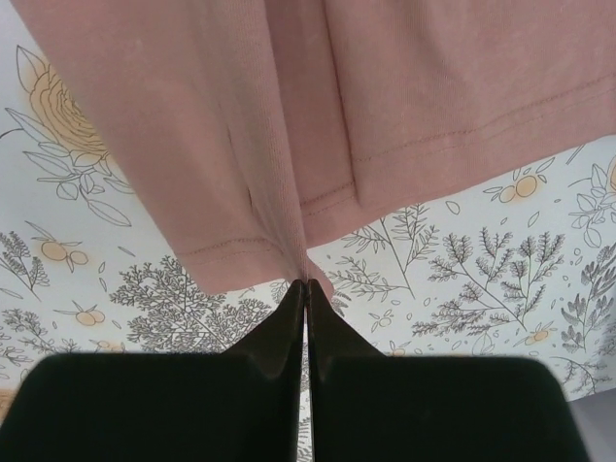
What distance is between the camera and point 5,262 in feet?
0.598

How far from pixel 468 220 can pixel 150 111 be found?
0.534ft

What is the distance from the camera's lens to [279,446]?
2.37 inches

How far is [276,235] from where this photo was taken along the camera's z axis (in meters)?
0.162

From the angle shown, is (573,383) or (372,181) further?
(573,383)

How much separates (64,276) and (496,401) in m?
0.212

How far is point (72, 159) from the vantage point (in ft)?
0.517

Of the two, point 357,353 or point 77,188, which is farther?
point 77,188

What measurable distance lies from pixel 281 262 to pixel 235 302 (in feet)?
0.186

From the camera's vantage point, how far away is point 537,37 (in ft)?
0.503

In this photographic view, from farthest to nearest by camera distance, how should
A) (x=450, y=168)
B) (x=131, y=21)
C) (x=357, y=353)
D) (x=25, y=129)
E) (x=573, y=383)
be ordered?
(x=573, y=383), (x=450, y=168), (x=25, y=129), (x=131, y=21), (x=357, y=353)

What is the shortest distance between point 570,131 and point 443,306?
0.121m

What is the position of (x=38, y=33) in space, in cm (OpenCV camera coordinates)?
(-9.1, -6.7, 12.8)

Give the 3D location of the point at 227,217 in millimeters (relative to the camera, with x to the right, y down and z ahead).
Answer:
(-34, -6, 163)

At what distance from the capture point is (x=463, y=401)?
0.031m

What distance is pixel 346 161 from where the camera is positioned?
17.2cm

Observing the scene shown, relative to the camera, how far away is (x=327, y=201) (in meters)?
0.179

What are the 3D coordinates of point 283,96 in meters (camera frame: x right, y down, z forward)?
(-0.010, -0.054, 0.153)

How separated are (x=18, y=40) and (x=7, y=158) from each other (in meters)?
0.048

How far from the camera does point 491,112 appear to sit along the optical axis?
0.547 ft

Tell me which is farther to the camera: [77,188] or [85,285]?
[85,285]

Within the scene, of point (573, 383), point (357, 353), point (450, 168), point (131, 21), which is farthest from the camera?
point (573, 383)

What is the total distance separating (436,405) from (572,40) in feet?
0.604
